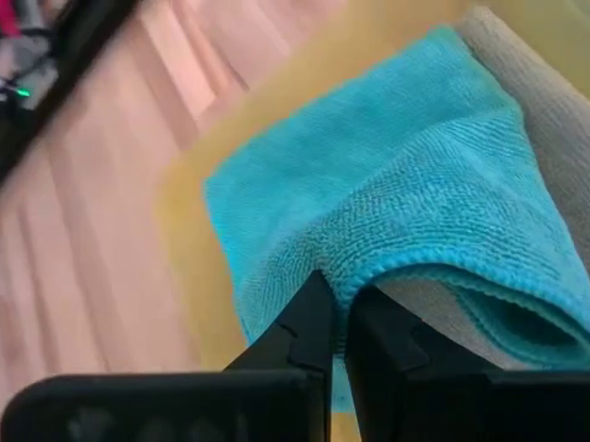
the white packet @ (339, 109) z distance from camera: Not in frame
measured distance pixel (47, 301) to the folded teal towel @ (407, 184): 36.4 centimeters
distance from pixel (405, 251) to pixel (139, 291): 25.0 centimeters
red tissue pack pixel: Not in the image
